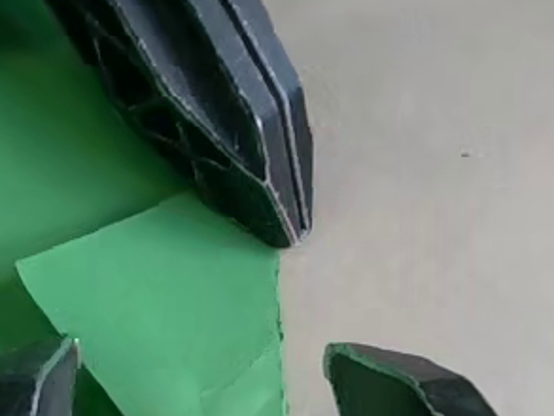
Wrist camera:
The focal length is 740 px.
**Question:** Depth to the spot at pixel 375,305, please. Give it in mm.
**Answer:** Around 144 millimeters.

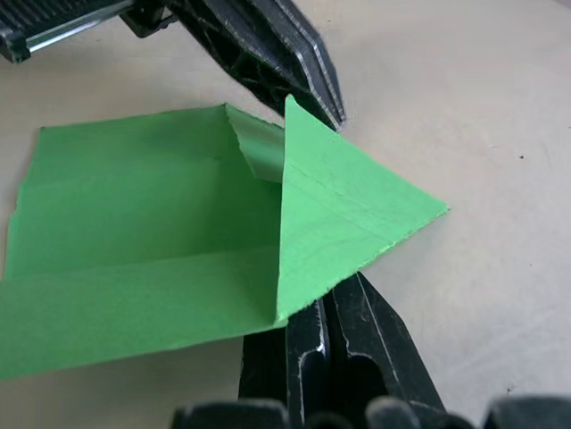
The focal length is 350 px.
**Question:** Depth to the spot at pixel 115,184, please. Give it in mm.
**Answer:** Around 126 millimeters.

